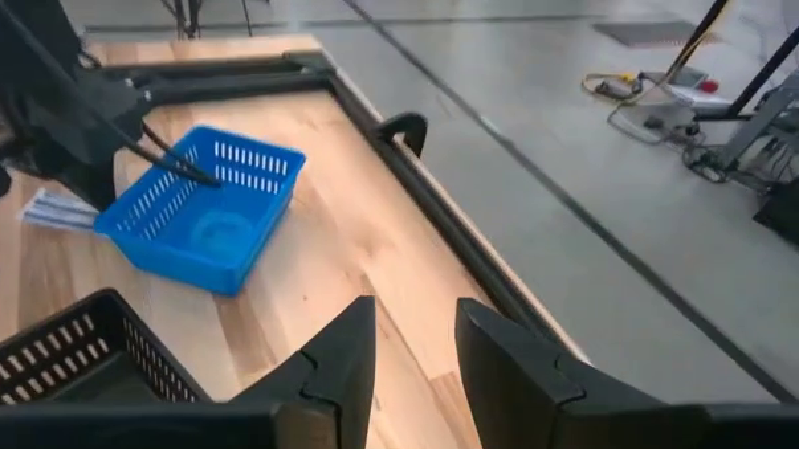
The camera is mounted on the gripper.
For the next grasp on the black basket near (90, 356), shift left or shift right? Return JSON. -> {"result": "left"}
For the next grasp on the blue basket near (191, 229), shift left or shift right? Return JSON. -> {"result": "left"}
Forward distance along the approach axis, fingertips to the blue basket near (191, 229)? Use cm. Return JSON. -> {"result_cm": 27.4}
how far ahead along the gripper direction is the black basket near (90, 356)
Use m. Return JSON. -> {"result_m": 0.146}
